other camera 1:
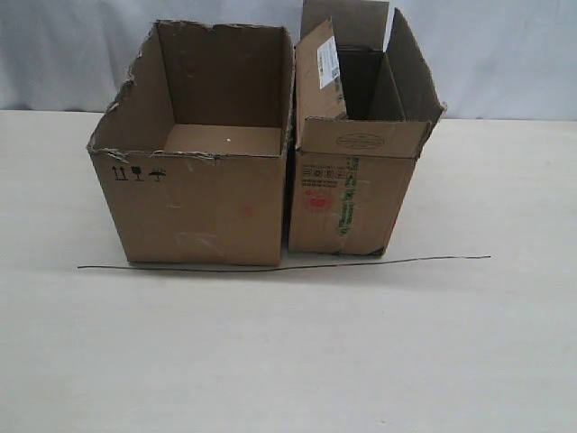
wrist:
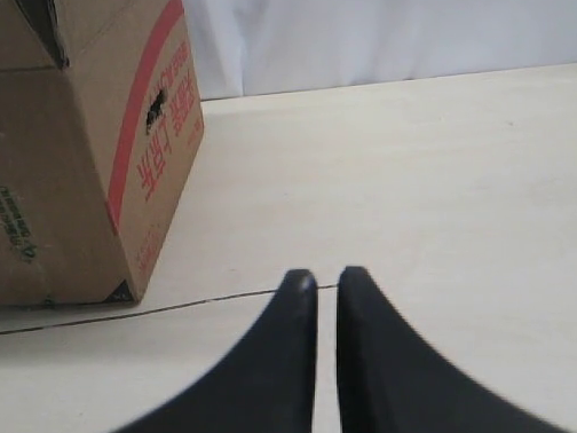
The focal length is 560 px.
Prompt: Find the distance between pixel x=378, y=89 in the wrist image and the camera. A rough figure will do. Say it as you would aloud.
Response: sixty-six centimetres

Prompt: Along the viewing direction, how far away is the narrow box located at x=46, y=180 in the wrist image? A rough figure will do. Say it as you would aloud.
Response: thirty-five centimetres

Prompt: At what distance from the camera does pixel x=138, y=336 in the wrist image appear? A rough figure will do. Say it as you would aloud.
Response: thirty-nine centimetres

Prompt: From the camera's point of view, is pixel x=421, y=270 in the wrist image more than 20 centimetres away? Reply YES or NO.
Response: YES

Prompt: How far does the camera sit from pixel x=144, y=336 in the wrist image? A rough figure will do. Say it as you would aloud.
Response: thirty-nine centimetres

